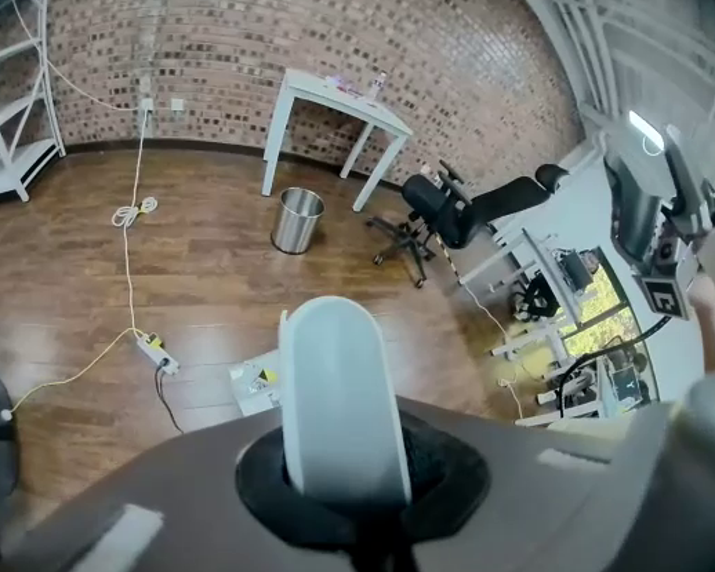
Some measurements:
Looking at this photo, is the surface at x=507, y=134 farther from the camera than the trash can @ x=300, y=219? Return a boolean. True
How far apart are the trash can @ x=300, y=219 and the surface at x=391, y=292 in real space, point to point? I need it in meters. 0.73
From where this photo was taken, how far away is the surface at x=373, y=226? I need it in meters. 1.68
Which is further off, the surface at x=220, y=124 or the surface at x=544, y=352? surface at x=544, y=352
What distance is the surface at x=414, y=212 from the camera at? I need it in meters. 1.41
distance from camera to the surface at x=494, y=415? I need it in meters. 1.22
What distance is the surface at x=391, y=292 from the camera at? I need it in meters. 1.36
